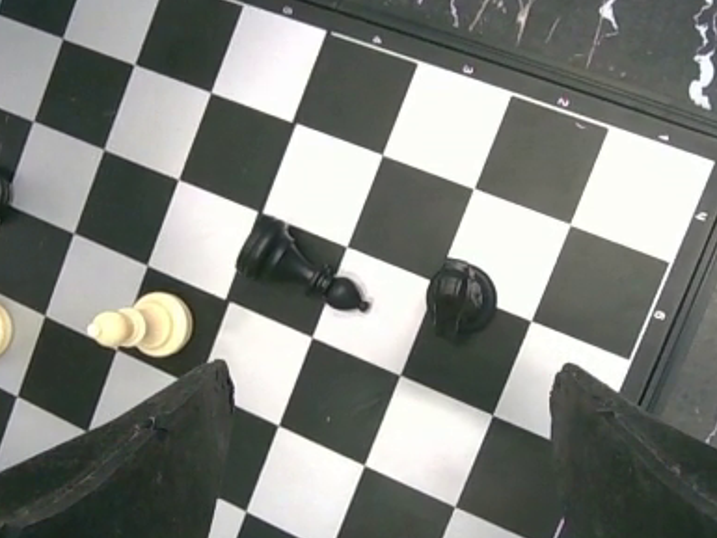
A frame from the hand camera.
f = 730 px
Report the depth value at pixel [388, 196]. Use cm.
26.4 cm.
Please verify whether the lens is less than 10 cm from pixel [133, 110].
No.
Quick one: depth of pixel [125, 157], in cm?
29.2 cm.
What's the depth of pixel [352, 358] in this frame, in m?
0.265 m.
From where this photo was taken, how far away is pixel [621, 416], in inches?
4.3 in.
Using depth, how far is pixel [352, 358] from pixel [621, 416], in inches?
6.4 in.
